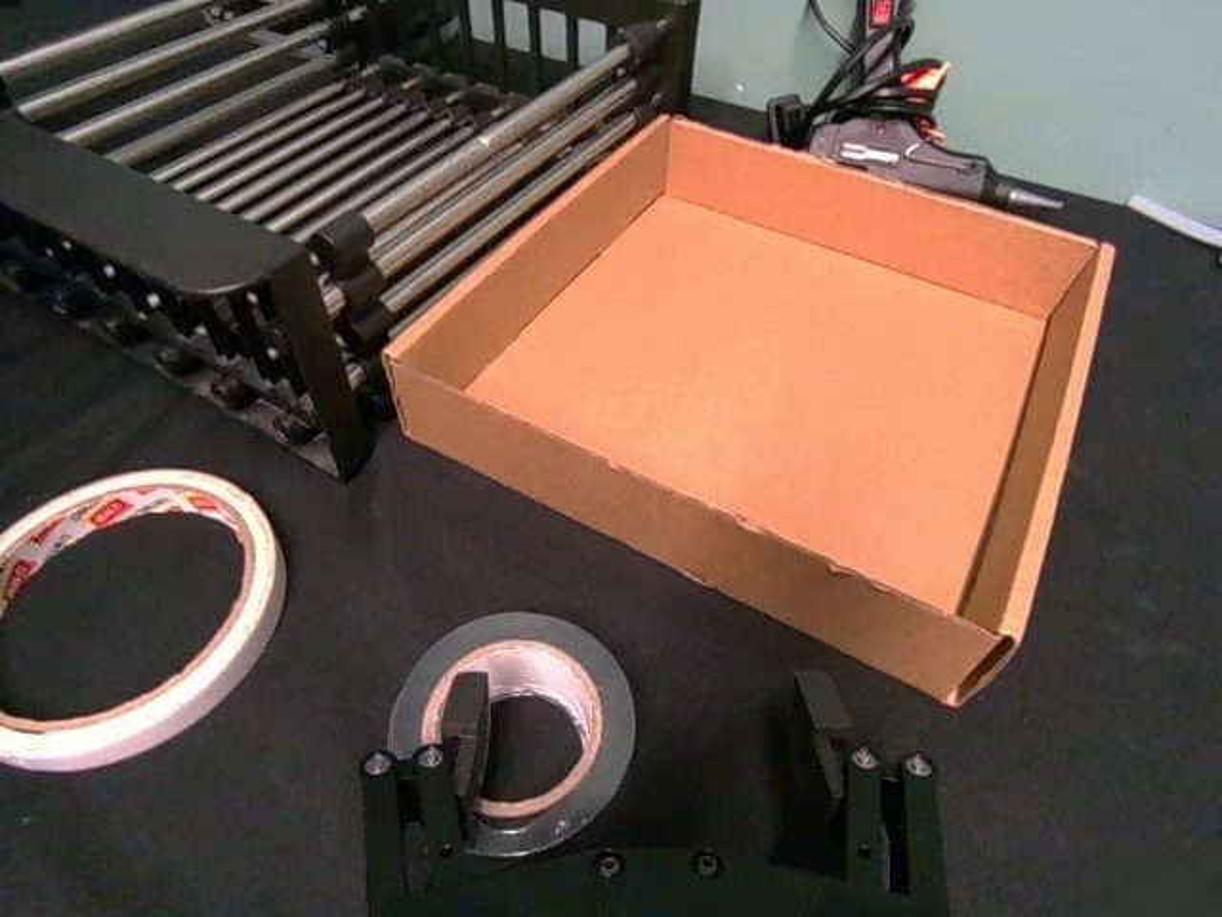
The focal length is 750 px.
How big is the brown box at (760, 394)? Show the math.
Physical size ≈ 20.2 cm
Endpoints: (443, 299), (1060, 484)
Apparent size = √((1060 - 443)² + (484 - 299)²) = 644 px
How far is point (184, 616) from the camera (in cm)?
22.4
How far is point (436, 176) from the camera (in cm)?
24.3
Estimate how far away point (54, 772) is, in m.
0.193
